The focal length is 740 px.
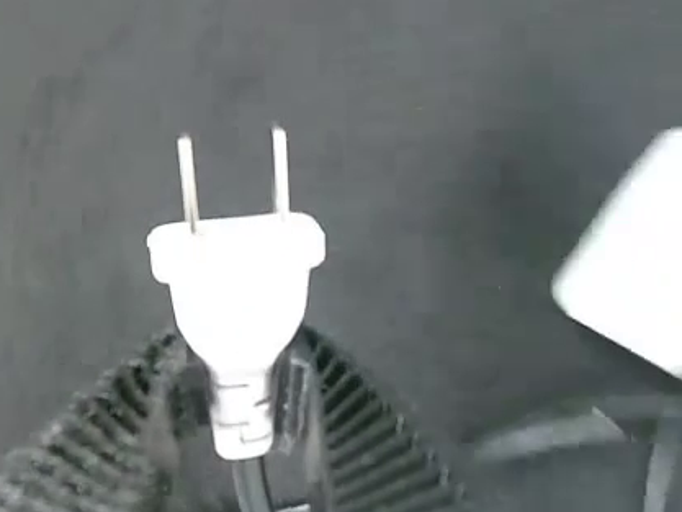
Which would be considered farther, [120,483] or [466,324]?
[466,324]

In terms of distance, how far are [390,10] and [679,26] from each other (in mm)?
68

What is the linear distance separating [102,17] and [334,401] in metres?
0.133

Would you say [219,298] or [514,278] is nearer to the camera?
[219,298]

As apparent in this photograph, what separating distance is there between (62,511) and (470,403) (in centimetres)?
12.6

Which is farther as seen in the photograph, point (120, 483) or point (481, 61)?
point (481, 61)

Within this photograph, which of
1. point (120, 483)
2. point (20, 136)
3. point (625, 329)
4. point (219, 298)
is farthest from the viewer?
point (20, 136)

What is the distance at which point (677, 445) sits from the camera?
190 mm

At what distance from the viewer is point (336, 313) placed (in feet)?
0.638

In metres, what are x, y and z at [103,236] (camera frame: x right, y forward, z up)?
(-0.065, 0.198, 0.005)

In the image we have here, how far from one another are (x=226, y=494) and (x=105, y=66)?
12.0cm

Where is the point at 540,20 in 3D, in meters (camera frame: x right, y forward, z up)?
(0.048, 0.184, 0.057)

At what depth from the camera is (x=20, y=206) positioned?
200mm

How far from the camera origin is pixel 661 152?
17.2 cm

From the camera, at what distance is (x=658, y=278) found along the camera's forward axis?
0.557ft

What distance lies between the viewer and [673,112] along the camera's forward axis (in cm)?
18.3

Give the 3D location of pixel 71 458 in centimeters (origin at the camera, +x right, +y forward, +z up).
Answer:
(-3.5, 9.4, -2.6)

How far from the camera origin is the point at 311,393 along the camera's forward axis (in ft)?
0.377

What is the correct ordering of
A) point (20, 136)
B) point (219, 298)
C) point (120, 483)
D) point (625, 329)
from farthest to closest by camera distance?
point (20, 136) → point (625, 329) → point (219, 298) → point (120, 483)

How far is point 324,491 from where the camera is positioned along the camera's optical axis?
0.094 metres

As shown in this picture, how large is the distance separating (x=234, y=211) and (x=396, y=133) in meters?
0.047

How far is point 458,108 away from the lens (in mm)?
187
